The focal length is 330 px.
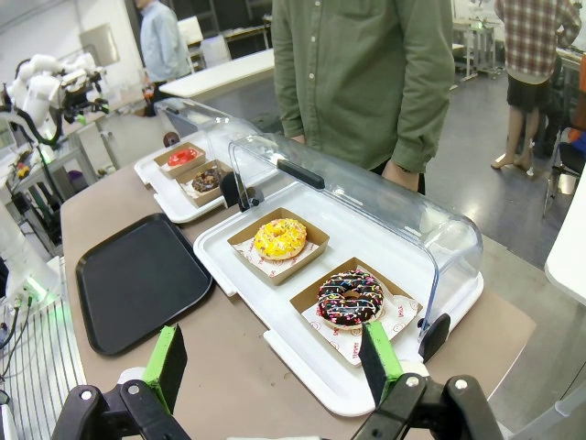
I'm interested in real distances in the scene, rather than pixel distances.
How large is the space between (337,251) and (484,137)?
8.047 ft

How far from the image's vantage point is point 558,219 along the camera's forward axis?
1.510m

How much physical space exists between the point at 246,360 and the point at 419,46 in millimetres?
595

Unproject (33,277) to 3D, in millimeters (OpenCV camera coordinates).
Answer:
(-747, 145, 738)

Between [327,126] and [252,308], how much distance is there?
454 mm

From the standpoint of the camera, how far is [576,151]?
1271 millimetres

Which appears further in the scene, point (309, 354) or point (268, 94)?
point (268, 94)

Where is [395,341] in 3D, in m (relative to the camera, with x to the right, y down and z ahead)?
(0.136, 0.154, 0.413)

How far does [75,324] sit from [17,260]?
34.9cm

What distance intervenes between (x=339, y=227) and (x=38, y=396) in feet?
2.676

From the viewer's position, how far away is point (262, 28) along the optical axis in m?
4.498

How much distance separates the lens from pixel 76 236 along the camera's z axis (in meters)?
0.773

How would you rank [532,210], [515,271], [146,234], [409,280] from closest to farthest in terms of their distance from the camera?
[409,280]
[146,234]
[515,271]
[532,210]

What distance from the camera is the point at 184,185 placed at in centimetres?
84.4

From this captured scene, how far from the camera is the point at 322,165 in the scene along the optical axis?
1.467 ft

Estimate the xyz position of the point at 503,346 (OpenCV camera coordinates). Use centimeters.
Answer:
(28.8, 16.4, 37.2)

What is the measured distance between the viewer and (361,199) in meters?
0.378

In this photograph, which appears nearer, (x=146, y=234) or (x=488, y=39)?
(x=146, y=234)

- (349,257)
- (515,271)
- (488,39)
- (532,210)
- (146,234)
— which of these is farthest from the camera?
(488,39)

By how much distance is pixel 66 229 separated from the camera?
2.671 ft

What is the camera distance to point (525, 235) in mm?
1489

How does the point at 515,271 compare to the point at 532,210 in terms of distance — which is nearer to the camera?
the point at 515,271

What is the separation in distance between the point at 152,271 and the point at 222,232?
16.2 cm
